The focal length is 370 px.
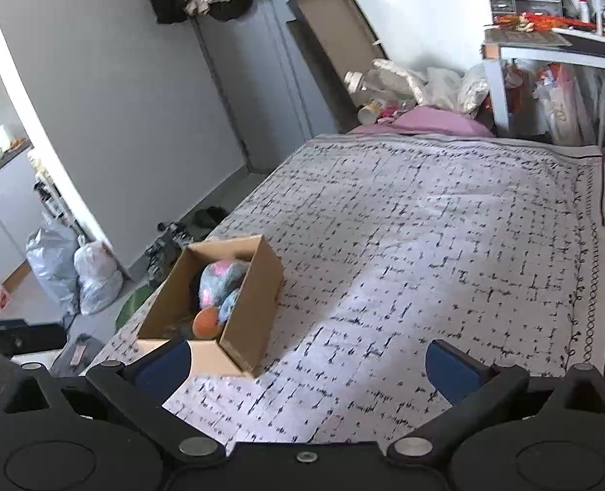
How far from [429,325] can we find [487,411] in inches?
15.97

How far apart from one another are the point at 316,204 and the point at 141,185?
3.771 ft

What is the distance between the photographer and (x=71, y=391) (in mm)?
70

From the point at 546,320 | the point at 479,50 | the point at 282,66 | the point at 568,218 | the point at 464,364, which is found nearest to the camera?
the point at 464,364

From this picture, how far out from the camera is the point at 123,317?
1.420m

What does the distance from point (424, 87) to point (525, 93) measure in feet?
1.127

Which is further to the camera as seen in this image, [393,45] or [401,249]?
[393,45]

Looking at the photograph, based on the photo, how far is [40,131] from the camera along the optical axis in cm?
115.5

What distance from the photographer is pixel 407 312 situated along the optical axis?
471 millimetres

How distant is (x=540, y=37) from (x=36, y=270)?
213.0 centimetres

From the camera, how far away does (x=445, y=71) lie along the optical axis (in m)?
1.040

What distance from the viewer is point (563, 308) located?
15.14 inches

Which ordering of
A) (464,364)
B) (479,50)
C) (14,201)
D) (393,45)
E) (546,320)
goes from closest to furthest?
(464,364)
(546,320)
(479,50)
(393,45)
(14,201)

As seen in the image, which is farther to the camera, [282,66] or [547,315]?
[282,66]

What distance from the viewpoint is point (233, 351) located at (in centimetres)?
43.8

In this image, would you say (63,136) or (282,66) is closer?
(63,136)

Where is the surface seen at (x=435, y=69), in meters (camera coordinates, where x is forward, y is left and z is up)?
(1.058, -0.438, 0.585)

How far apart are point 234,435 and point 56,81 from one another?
1465 mm

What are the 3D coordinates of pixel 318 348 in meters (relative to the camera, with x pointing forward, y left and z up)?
(0.480, -0.021, -0.138)

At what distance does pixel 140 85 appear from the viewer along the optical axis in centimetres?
145.1

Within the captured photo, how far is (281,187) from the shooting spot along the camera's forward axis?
850 millimetres

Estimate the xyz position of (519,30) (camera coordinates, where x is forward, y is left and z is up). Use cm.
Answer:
(72.0, -57.3, 57.7)

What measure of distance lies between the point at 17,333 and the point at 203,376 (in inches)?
14.84
